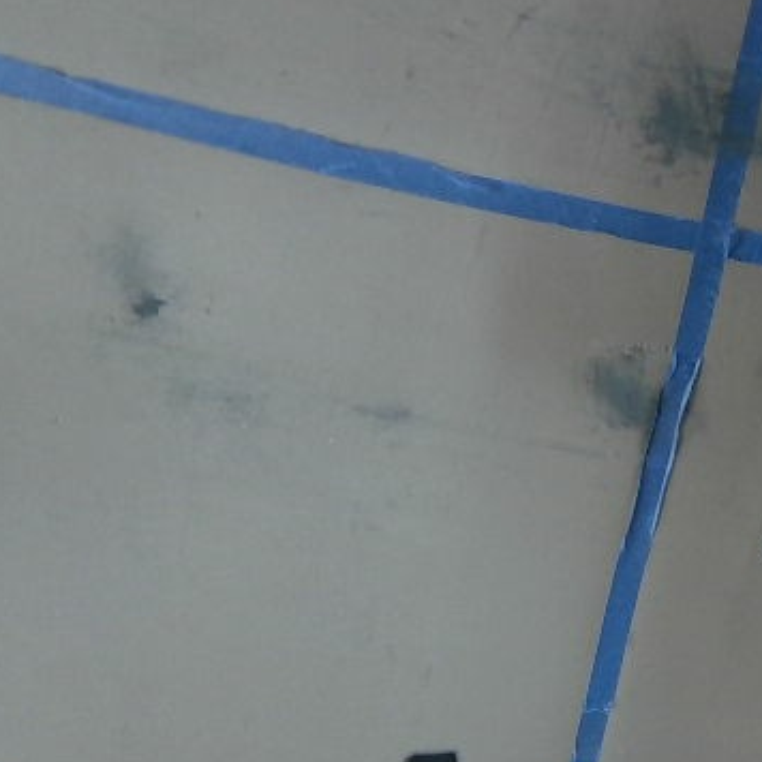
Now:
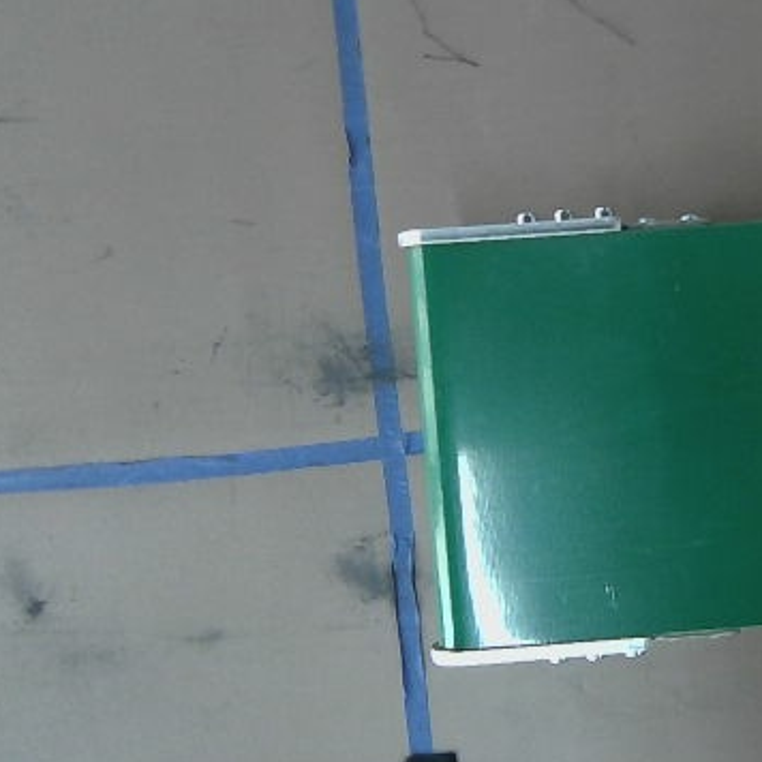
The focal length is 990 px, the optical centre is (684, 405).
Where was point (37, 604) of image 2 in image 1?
[151, 303]
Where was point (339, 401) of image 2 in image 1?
[667, 157]
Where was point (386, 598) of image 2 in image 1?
[639, 429]
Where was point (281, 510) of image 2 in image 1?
[540, 278]
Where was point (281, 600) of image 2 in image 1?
[503, 394]
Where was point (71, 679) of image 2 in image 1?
[177, 418]
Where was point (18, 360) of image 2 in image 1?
out of view
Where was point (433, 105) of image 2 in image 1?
out of view
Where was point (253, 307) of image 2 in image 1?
out of view
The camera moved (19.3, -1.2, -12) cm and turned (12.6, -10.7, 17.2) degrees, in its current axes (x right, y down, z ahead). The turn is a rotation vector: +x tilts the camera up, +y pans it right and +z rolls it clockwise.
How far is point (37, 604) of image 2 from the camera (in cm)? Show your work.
Match in image 1: (151, 303)
Lens distortion: small
Without the rotation = (151, 303) rotated by (-12.6, 10.7, -17.2) degrees = (387, 645)
Disparity in x = 387 - 37 = 350 px
Pixels from centre = 387 - 684 = -297 px
Depth = (focal length * move right - pixels from centre * move ahead) / disparity = (990 * 19.3 - (-297) * (-12)) / 350 = (19107 - 3564) / 350 = 15543 / 350 = 44.4 cm
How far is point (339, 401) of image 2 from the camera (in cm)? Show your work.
Match in image 1: (667, 157)
Lens distortion: small
Without the rotation = (667, 157) rotated by (-12.6, 10.7, -17.2) degrees = (810, 364)
Disparity in x = 810 - 339 = 471 px
Pixels from centre = 810 - 684 = 126 px
Depth = (focal length * move right - pixels from centre * move ahead) / disparity = (990 * 19.3 - 126 * (-12)) / 471 = (19107 - (-1512)) / 471 = 20619 / 471 = 43.8 cm
